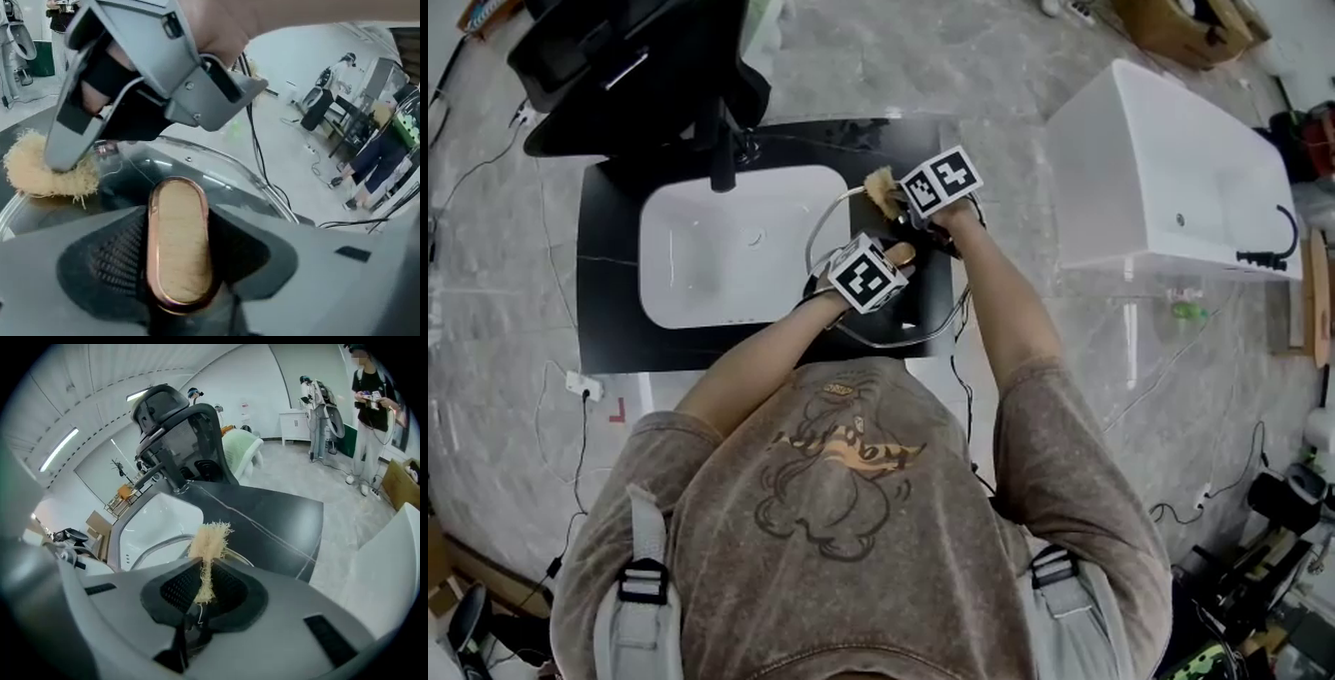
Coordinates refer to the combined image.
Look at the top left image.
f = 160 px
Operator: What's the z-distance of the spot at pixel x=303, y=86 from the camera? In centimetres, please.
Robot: 360.9 cm
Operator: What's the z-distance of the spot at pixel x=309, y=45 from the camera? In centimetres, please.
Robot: 296.5 cm
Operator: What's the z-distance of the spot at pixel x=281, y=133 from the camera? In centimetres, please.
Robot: 231.4 cm
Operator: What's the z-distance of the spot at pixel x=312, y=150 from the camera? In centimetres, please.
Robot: 229.9 cm
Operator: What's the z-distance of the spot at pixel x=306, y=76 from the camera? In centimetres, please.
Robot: 345.9 cm
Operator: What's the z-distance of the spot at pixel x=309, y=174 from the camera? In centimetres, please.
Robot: 181.1 cm
